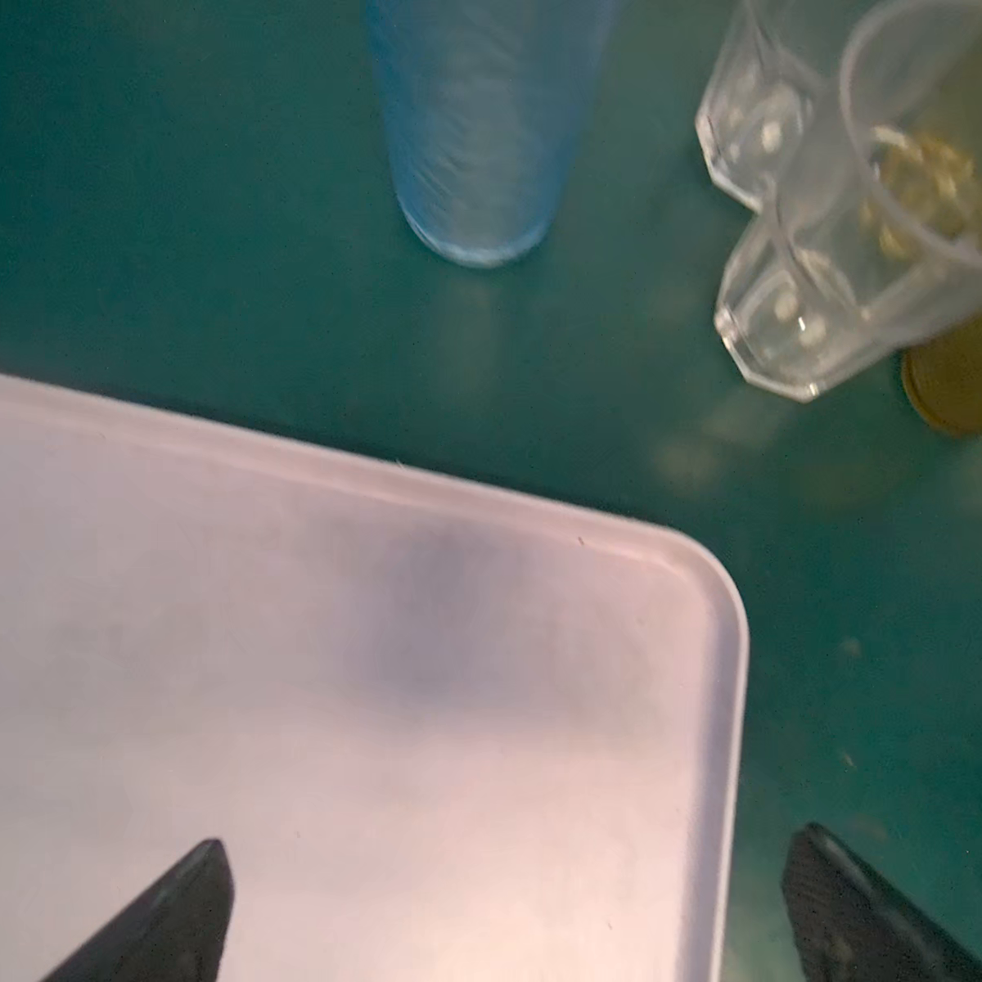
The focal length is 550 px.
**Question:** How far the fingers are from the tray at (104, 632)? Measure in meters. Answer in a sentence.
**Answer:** The straight-line distance between the gripper tips and the tray is 0.160 metres.

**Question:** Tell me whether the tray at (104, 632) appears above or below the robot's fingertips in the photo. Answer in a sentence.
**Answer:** The tray at (104, 632) appears above the robot's fingertips in the photo.

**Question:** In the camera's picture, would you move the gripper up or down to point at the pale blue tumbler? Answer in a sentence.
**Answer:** From the wrist cam's viewpoint, getting the tool on the pale blue tumbler means going up.

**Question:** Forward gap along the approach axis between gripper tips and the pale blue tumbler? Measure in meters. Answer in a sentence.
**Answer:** Looking down the gripper's axis, the fingertips are behind the pale blue tumbler by 0.119 metres.

